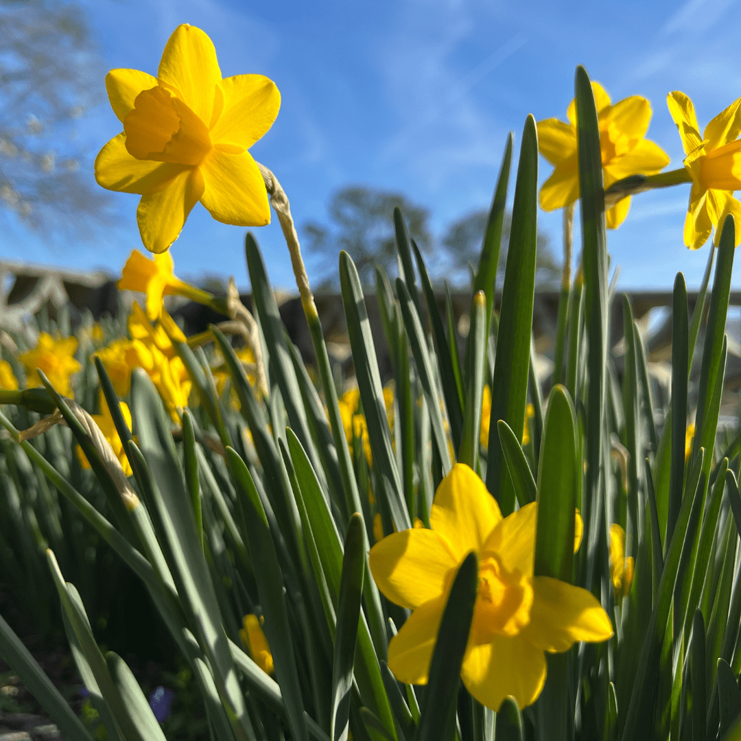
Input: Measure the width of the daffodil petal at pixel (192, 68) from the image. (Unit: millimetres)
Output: 18mm.
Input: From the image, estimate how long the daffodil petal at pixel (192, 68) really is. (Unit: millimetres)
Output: 31mm.
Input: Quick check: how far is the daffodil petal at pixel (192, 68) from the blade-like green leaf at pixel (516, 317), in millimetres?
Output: 124mm.
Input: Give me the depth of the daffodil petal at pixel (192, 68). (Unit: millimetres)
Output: 221mm.
